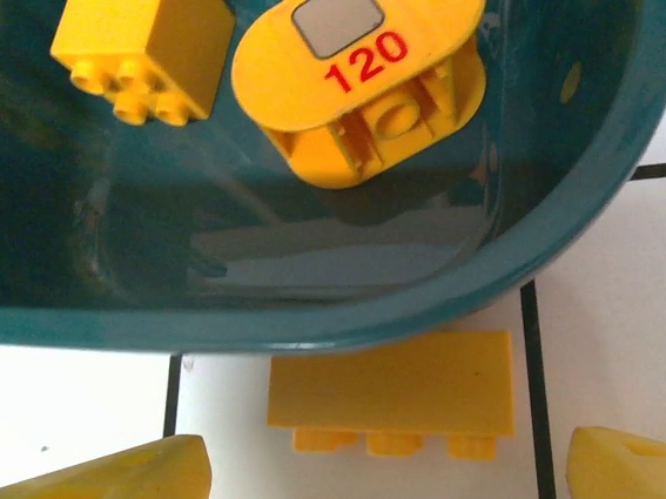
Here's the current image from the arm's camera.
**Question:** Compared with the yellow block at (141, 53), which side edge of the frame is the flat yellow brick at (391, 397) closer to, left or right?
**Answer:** right

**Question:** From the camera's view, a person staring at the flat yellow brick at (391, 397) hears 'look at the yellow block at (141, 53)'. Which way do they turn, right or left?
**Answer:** left

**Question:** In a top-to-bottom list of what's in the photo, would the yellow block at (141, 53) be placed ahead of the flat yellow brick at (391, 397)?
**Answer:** yes

